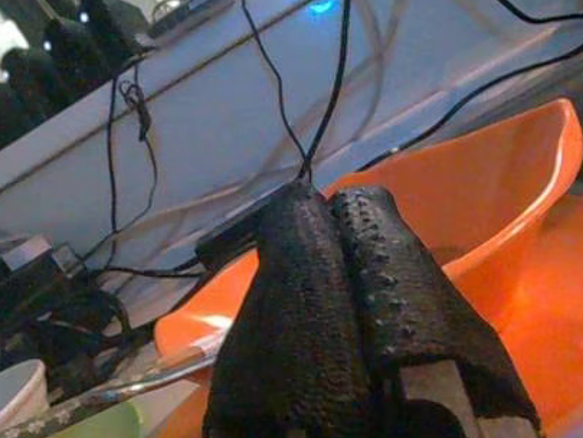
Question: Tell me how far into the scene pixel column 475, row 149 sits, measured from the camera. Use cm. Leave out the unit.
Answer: 27.5

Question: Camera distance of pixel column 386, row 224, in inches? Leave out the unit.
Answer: 3.2

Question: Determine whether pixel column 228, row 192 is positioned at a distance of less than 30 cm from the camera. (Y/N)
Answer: N

